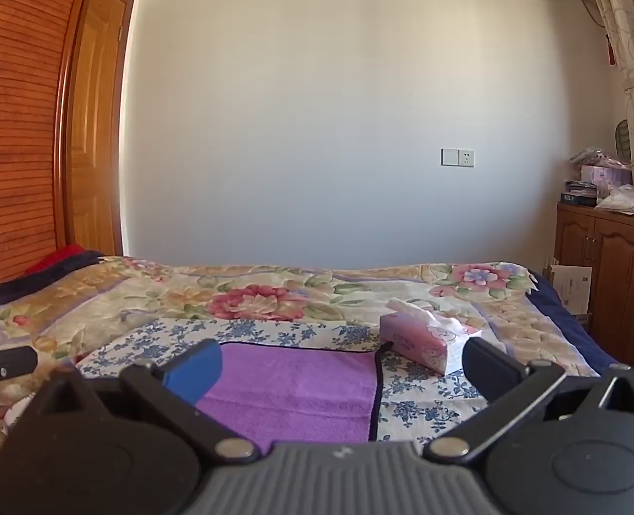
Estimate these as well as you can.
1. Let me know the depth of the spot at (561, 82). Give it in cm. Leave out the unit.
145.0
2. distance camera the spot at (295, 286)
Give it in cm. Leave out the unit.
101.0
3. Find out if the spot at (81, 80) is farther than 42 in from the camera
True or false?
true
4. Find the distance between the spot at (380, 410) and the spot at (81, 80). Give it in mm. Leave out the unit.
2044
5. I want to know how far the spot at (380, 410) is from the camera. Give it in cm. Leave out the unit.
41.3
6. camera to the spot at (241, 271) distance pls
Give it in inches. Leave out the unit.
44.3
